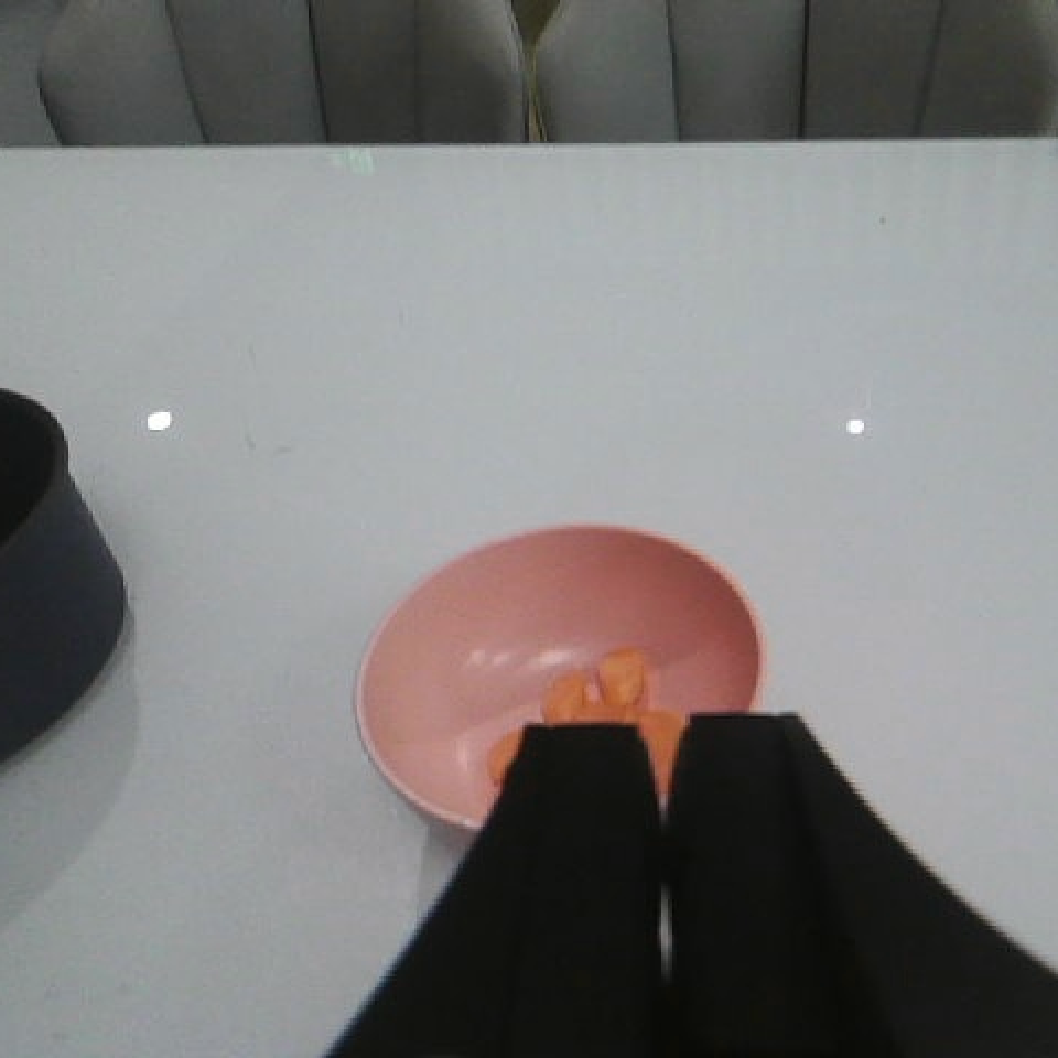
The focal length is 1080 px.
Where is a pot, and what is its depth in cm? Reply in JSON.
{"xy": [5, 598], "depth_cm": 38.2}
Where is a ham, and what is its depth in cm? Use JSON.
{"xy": [611, 686], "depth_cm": 40.6}
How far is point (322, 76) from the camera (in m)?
1.129
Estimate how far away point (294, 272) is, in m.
0.708
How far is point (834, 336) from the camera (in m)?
0.604
